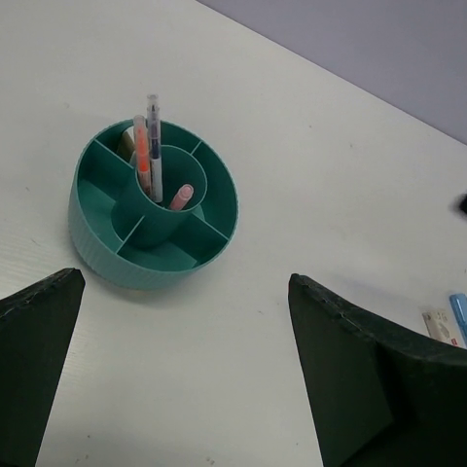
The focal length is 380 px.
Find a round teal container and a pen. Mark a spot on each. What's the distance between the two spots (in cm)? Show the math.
Round teal container: pixel (143, 245), depth ≈ 36.5 cm
Pen: pixel (154, 109), depth ≈ 27.6 cm
Difference across the image ≈ 10.2 cm
Depth difference = 36.5 - 27.6 = 8.9 cm
Distance = √(difference across the image² + depth difference²) = √(10.2² + 8.9²) = 13.5 cm
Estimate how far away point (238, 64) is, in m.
0.575
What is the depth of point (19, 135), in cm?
39.6
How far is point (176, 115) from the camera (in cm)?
49.0
